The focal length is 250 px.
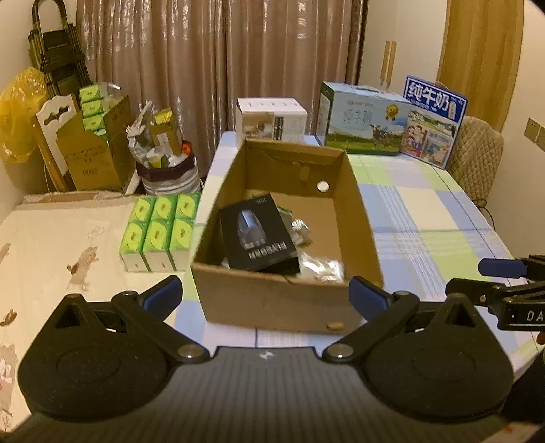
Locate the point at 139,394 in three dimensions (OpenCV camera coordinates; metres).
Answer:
(-0.028, 0.039, 0.040)

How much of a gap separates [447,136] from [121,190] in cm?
136.1

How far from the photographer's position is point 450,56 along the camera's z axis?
60.1 cm

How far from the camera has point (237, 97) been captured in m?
1.489

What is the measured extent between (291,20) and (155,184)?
4.060 ft

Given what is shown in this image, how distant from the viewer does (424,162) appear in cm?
77.0

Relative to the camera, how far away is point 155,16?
1.098m

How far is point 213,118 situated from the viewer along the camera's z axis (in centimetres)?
158.2

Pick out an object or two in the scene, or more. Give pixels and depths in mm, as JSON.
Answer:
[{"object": "black product box", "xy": [259, 235], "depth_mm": 310}, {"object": "open cardboard box", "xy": [358, 218], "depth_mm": 374}, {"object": "milk carton", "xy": [364, 119], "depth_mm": 679}, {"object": "blue milk box", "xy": [433, 123], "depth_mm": 680}, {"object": "white carton", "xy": [273, 118], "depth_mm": 648}]

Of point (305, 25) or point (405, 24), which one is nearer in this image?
point (405, 24)

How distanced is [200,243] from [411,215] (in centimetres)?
50.6

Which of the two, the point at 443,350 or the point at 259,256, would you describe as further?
the point at 259,256

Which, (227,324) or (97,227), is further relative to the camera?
(97,227)

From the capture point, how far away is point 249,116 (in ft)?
2.077

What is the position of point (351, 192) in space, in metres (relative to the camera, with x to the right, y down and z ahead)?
(0.148, -0.041, 0.426)

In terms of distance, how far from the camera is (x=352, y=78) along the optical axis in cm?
139.6

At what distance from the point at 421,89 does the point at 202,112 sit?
1361mm

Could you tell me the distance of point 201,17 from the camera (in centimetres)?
115.6
